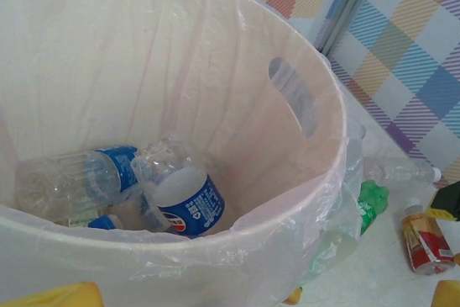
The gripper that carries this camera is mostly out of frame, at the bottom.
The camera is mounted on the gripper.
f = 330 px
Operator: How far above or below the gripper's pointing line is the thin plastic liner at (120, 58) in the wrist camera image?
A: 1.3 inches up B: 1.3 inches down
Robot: A
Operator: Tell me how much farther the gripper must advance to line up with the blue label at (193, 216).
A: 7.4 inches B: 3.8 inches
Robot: A
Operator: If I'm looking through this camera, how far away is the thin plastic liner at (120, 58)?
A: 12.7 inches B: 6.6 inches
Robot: A
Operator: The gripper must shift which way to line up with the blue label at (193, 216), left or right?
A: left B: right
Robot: A
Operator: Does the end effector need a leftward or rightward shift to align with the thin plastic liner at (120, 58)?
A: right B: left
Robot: B
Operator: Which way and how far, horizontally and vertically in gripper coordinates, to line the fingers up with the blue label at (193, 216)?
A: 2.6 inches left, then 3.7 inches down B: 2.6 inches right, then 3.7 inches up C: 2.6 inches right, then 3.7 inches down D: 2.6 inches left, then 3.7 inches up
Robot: A
